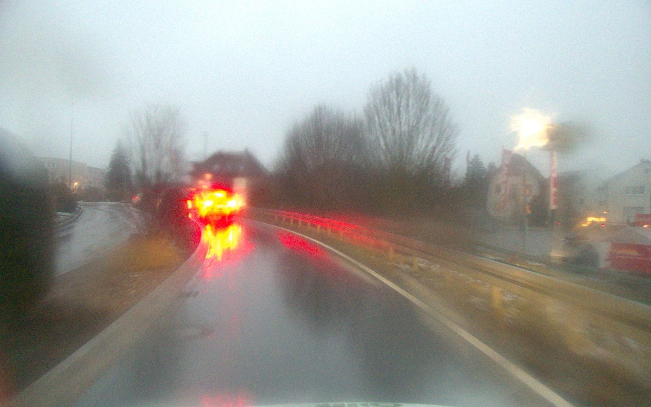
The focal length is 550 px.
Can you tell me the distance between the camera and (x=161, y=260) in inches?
414

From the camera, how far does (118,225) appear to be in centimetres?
1330

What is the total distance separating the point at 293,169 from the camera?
112ft

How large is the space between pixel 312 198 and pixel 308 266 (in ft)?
13.8

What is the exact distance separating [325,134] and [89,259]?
24069mm

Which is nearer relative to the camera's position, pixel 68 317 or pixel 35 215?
pixel 35 215

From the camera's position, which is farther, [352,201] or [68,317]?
[352,201]

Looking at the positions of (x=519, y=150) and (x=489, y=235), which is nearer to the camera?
(x=519, y=150)

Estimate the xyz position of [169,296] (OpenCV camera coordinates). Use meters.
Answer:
(-2.39, 1.36, 8.09)

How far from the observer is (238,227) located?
4225 centimetres

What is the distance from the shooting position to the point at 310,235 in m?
21.9

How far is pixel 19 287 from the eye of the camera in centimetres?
499

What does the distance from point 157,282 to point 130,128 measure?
607 centimetres

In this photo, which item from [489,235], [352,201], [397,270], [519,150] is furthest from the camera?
[489,235]

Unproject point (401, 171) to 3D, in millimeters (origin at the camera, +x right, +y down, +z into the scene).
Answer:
(2984, -1164, 23086)

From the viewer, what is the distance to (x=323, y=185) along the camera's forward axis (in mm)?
35360

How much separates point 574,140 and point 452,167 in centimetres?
1659

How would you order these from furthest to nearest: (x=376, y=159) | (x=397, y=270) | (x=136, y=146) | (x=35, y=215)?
(x=376, y=159)
(x=136, y=146)
(x=397, y=270)
(x=35, y=215)

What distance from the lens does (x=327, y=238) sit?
21.6 metres

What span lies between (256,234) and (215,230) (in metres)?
7.80

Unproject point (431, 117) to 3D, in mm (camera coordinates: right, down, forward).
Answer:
(4161, -3252, 22698)

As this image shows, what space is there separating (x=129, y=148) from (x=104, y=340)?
927 cm

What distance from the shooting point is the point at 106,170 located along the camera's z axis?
13253mm
